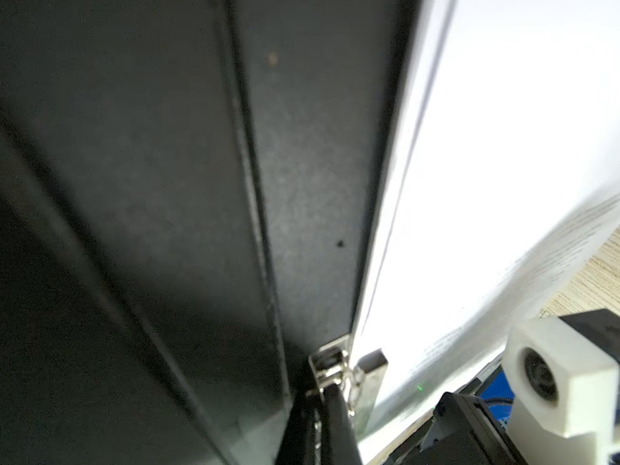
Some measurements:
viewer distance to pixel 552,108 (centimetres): 5.9
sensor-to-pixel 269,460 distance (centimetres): 11.7
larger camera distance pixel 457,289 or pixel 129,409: pixel 457,289
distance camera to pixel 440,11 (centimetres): 3.7
